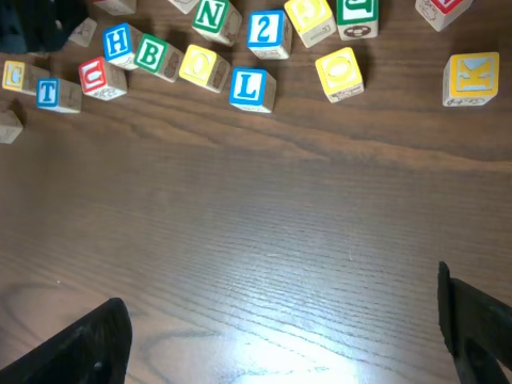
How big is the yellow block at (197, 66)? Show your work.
Real size ~ 3.0 cm
Edge pixels: (192, 81), (204, 48)
Size in the image = sqrt((204 - 192)**2 + (81 - 48)**2) = 35 px
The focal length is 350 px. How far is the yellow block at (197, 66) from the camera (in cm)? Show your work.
Depth = focal length * real size / size in the image = 350 * 3.0 / 35 = 30.0 cm
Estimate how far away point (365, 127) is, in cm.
28.8
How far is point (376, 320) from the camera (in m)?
0.288
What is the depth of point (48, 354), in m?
0.066
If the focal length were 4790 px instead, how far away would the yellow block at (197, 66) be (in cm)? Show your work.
Depth = focal length * real size / size in the image = 4790 * 3.0 / 35 = 410.6 cm
